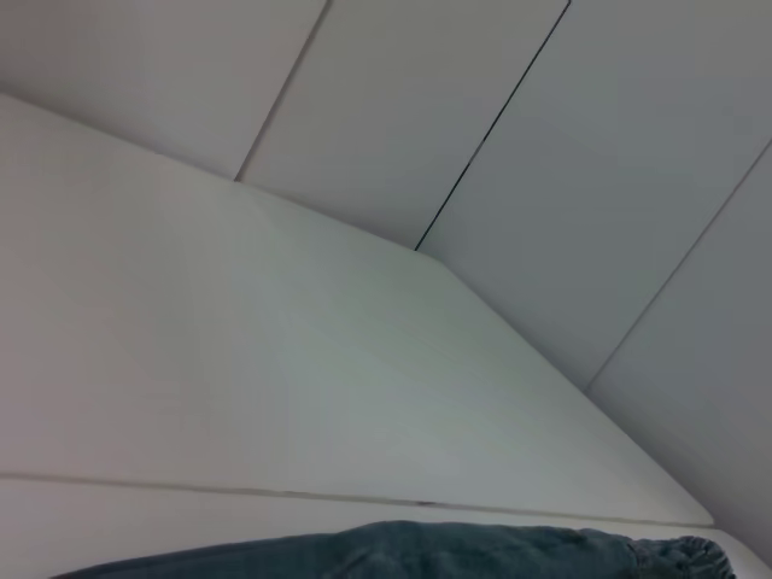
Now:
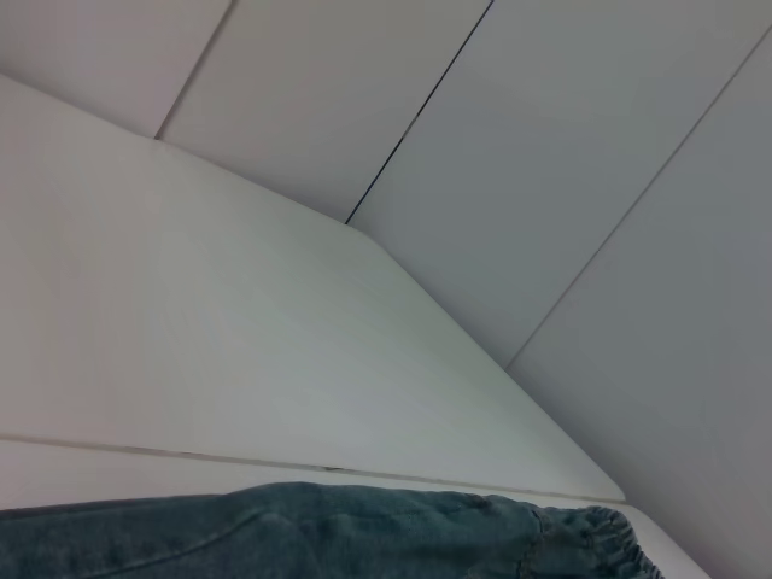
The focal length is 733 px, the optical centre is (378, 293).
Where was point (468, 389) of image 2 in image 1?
[549, 415]
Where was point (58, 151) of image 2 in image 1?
[151, 201]
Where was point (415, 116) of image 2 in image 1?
[481, 142]
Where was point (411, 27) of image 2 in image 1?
[475, 56]
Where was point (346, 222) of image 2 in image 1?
[416, 248]
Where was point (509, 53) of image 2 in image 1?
[574, 75]
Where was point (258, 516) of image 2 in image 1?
[366, 557]
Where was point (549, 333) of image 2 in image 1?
[628, 355]
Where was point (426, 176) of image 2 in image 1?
[494, 200]
